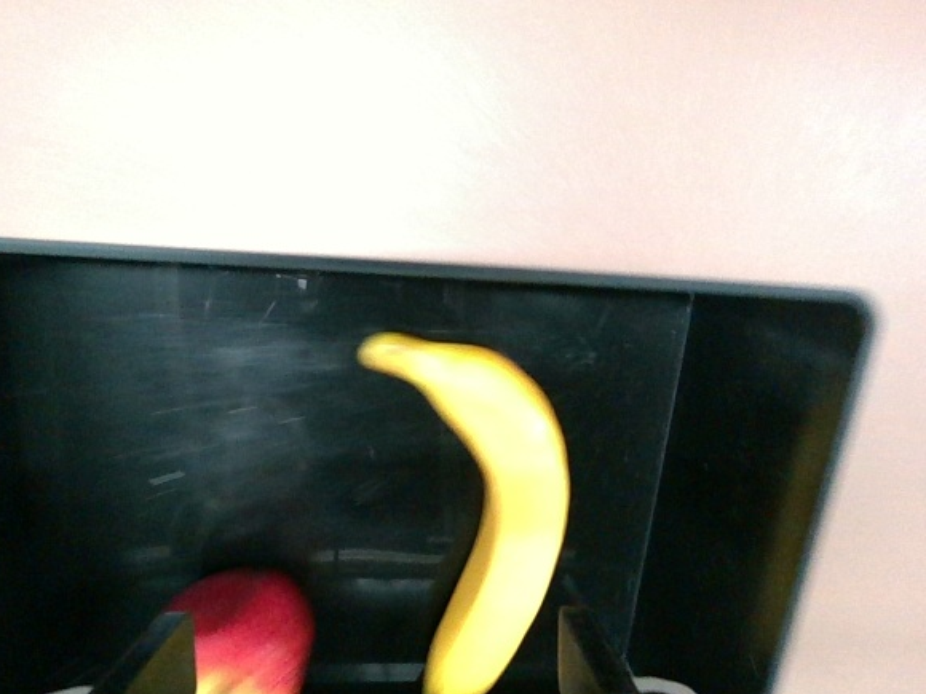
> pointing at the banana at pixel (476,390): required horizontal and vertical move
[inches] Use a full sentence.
In its own frame, the gripper should go toward the banana at pixel (476,390) by 1.3 in right and 2.1 in up.
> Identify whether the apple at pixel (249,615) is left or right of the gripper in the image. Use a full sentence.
Relative to the end effector, the apple at pixel (249,615) falls on the left.
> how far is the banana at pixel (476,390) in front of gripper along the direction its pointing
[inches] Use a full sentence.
In the pointing direction, the distance still to close between the jaws and the banana at pixel (476,390) is 3.9 in.
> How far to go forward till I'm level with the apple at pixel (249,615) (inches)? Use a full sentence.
The approach depth from the fingertips to the apple at pixel (249,615) is about 3.9 in.
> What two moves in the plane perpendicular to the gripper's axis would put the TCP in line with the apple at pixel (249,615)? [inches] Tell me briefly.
You'd move 2.5 in left and 1.8 in down.
